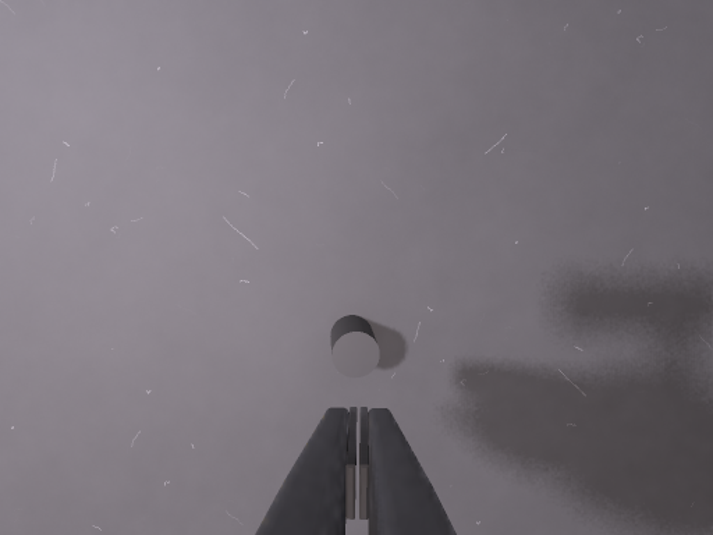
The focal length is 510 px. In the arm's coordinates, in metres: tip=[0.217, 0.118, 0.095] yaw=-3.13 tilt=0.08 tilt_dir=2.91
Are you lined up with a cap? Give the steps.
Cap: pixel (354, 346)
Going straight down, the gripper lands at: (344, 340)
Gap right in the picture ≈ 0.004 m
Gap up in the picture ≈ -0.002 m
Picture right, in the arm's axes = (cos(yaw), sin(yaw)) = (cos(-3.13), sin(-3.13)) = (-1.000, -0.012)
Picture up, in the arm's axes = (-sin(yaw), cos(yaw)) = (0.012, -1.000)
Move = gap right × picture right + gap up × picture up = 0.004 × (-1.000, -0.012) + (-0.002) × (0.012, -1.000) = (-0.004, 0.002) m
New position = tip + move = (0.217, 0.118) + (-0.004, 0.002) = (0.213, 0.120) m
Distance to move = √((-0.004)² + 0.002²) = 0.004 m
Lined up (within 0.02 m)? 0.004 < 0.02, so yes
